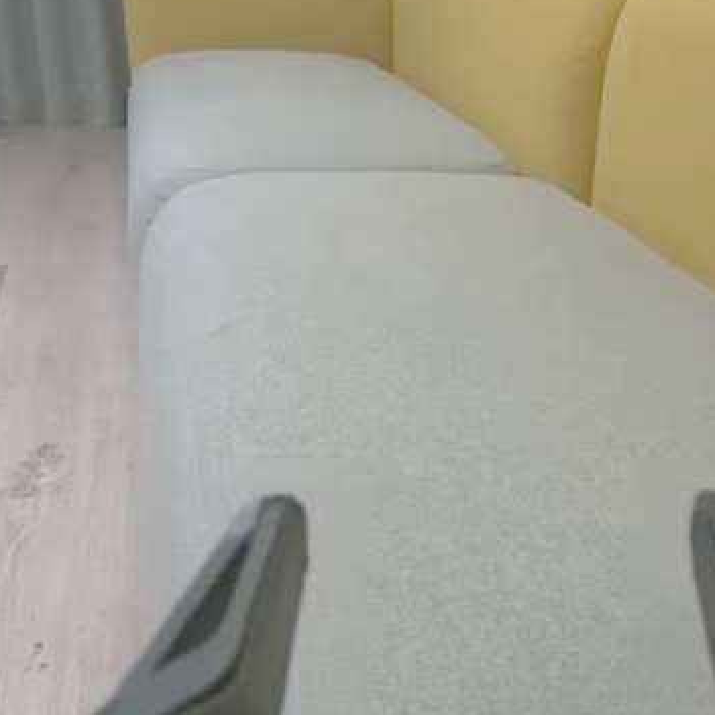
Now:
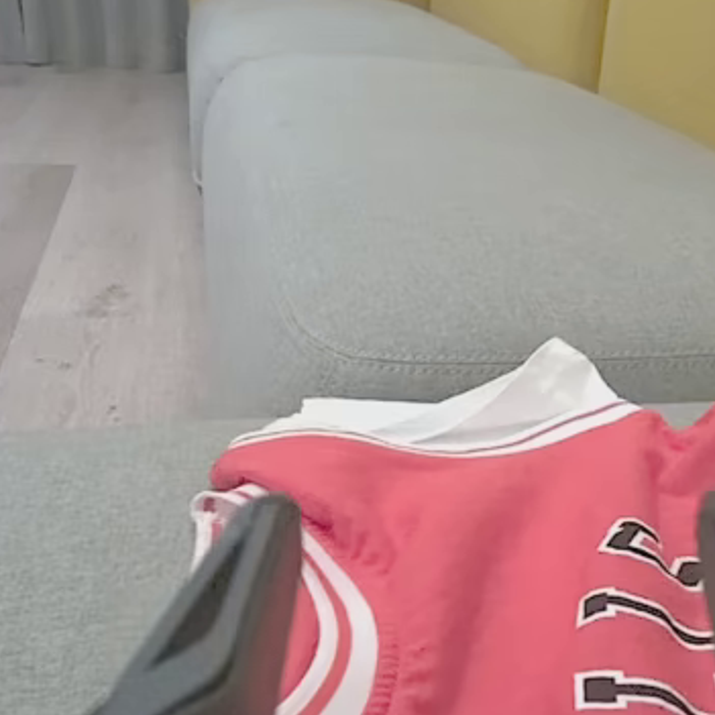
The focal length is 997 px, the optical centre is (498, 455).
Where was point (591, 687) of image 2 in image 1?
out of view
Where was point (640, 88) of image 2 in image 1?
[643, 209]
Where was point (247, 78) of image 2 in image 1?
[185, 220]
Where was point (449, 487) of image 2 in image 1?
out of view
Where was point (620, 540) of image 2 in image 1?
out of view
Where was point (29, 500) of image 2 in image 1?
out of view
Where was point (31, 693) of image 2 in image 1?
out of view
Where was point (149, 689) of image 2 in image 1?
on the gripper
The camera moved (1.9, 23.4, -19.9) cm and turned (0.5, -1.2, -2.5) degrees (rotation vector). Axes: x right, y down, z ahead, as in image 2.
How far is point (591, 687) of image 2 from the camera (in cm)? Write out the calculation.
Match in image 1: out of view, so can't triangulate
Estimated depth ≈ 24.5 cm
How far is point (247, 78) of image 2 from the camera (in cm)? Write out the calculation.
Match in image 1: (185, 220)
Lens distortion: small
Corrected for the turn = (185, 220) rotated by (-0.5, 1.2, 2.5) degrees = (219, 218)
Shift in y = 218 - 78 = 140 px
Pixels from centre = 218 - 455 = -237 px
Depth = (focal length · move down - pixels from centre · move ahead) / shift = (997 · 23.4 - (-237) · (-19.9)) / 140 = (23329.8 - 4716.3) / 140 = 18613.5 / 140 = 133.0 cm
